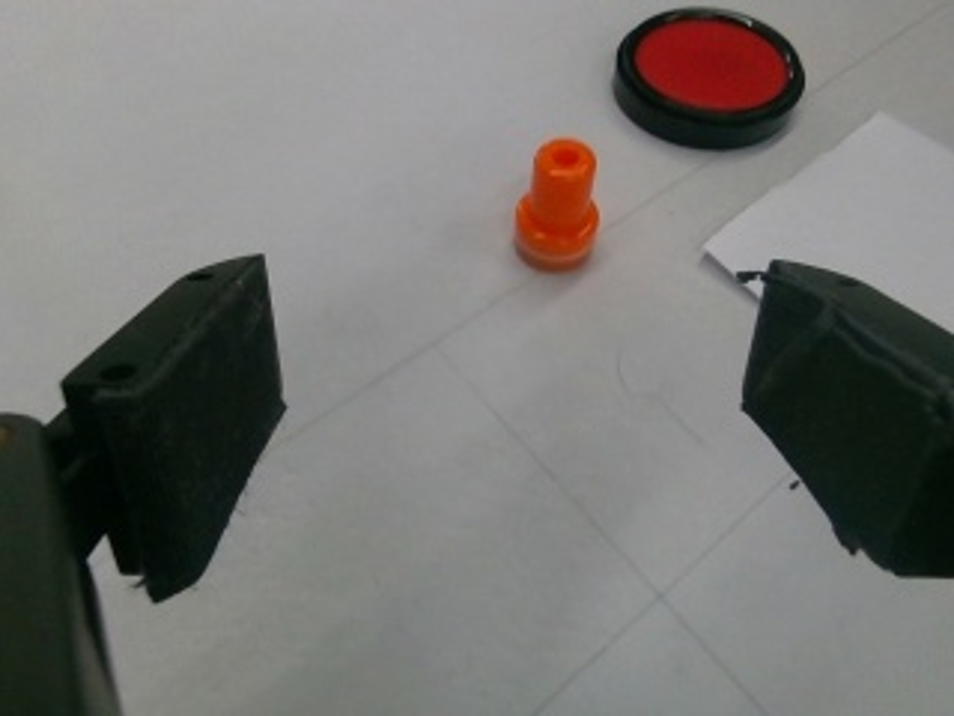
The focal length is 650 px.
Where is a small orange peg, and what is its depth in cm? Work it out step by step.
Location: (556, 207)
Opposite edges: (557, 138), (557, 269)
Size in the image = 269 − 138 = 131 px
Physical size ≈ 3.9 cm
Distance from the camera = focal length × physical size ÷ size in the image = 650 × 3.9 ÷ 131 = 19.4 cm
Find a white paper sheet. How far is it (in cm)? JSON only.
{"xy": [928, 210], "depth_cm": 21.5}
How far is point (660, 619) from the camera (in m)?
0.151
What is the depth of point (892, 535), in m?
0.077
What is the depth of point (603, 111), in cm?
24.2
